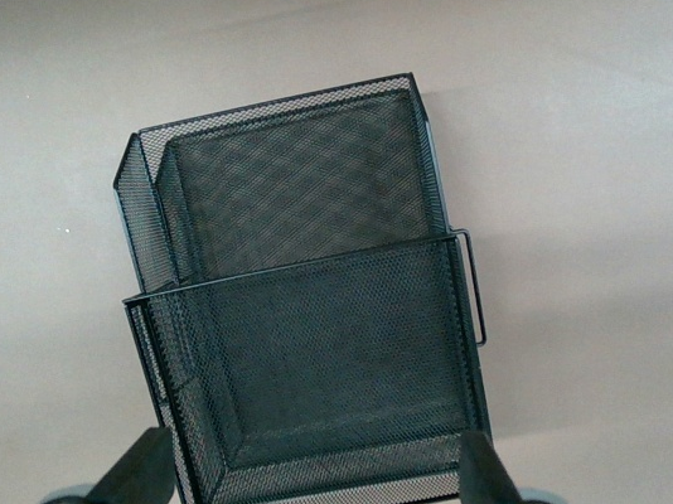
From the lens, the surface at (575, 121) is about 47.0cm away.
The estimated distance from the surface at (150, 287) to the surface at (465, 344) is 25.3cm.
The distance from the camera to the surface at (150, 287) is 39.5cm.
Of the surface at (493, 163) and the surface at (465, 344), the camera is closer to the surface at (465, 344).
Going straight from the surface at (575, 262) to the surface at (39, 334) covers 56.9cm.
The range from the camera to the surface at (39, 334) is 53.1cm.
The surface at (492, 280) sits 49.2cm from the camera.
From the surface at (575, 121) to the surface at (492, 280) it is 17.5cm.
